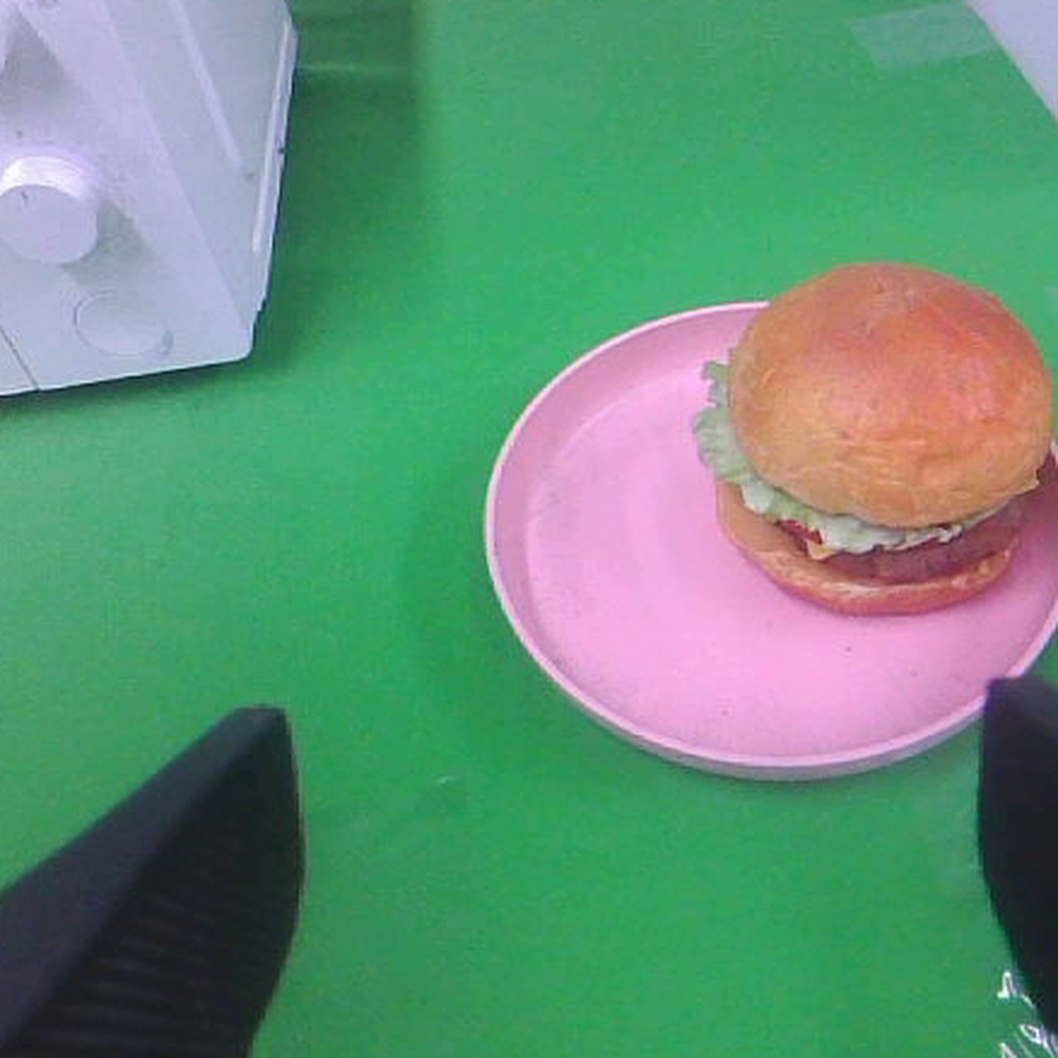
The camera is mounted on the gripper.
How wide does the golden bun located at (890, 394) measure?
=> 0.102 meters
